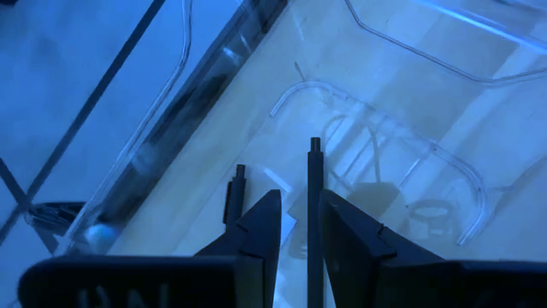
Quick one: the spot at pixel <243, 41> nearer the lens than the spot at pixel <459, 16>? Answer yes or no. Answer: No
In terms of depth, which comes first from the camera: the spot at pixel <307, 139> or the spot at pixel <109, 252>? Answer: The spot at pixel <307, 139>
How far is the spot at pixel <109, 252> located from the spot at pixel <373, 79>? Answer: 24.9 cm
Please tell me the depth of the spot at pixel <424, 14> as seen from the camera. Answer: 18.3 cm
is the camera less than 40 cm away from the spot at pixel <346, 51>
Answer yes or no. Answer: Yes
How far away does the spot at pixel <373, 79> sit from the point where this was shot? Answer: 18.6 cm
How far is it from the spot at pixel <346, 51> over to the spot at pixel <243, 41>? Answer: 7.9 cm
